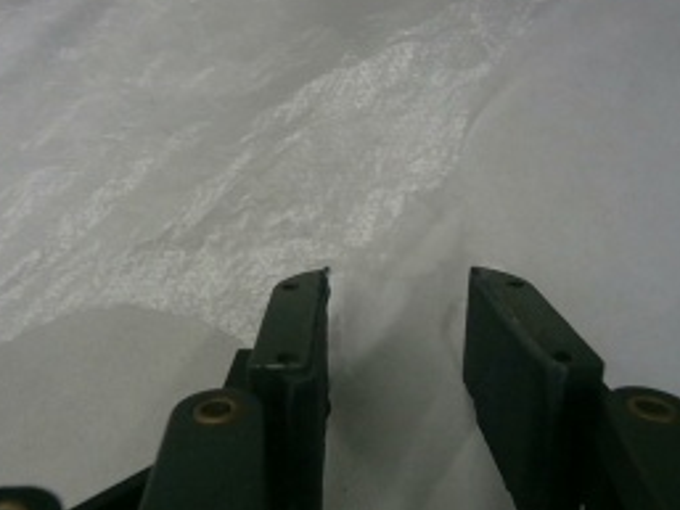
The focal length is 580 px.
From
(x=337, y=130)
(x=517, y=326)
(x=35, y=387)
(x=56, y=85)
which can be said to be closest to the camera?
(x=517, y=326)

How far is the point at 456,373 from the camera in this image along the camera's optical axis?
0.309 ft

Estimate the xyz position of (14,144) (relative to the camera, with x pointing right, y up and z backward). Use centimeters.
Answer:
(-7.1, 2.4, -12.7)

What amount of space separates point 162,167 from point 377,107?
0.046 m

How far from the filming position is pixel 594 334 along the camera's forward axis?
94 millimetres

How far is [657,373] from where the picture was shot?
91mm

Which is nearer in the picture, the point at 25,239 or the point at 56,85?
the point at 25,239

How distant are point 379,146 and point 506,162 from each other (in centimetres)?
2.5

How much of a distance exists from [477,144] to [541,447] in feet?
0.211

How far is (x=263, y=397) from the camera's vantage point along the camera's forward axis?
0.236 ft

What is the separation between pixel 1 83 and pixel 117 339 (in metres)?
0.082

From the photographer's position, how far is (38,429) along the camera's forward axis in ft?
0.312

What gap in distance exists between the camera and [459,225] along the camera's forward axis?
10.5 centimetres

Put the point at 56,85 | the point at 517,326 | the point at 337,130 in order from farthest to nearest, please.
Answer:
the point at 56,85
the point at 337,130
the point at 517,326

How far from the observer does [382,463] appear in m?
0.101

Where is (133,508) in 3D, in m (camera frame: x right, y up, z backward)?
(-0.024, -0.029, -0.065)

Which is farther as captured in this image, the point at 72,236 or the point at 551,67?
the point at 551,67

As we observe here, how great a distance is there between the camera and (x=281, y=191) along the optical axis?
113 millimetres

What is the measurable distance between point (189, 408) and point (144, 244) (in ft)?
0.160

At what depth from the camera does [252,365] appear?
0.238 ft

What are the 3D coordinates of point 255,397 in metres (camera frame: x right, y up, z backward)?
(-0.010, -0.018, -0.071)

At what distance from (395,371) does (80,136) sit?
0.082 m

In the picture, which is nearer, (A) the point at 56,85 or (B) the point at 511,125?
(B) the point at 511,125
